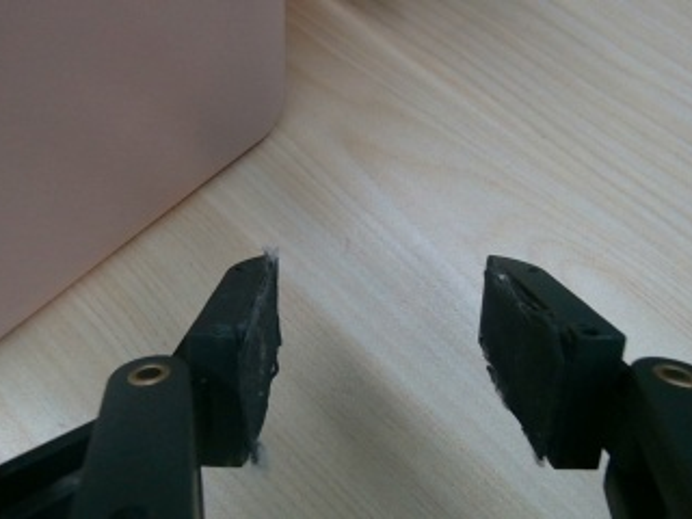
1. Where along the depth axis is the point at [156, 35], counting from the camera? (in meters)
approximately 0.106 m
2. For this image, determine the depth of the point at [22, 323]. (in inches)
approximately 5.4 in
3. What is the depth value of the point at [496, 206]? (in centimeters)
approximately 16.9 cm
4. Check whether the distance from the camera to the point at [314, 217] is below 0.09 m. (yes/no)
no
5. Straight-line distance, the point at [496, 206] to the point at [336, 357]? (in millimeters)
approximately 79 mm
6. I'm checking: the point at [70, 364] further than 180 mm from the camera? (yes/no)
no
